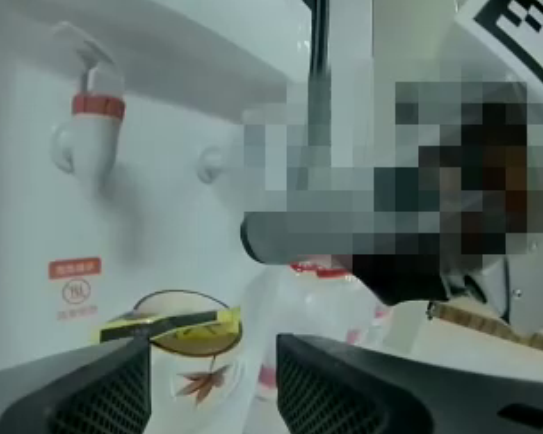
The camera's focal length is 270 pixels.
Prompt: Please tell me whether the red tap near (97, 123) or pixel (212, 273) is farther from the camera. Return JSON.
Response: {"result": "pixel (212, 273)"}

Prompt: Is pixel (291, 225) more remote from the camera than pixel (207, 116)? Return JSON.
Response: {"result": false}

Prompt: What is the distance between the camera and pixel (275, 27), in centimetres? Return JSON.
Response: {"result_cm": 21.5}

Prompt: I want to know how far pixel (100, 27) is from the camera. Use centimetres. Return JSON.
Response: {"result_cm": 12.7}

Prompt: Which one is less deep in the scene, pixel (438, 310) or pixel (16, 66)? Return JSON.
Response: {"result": "pixel (16, 66)"}

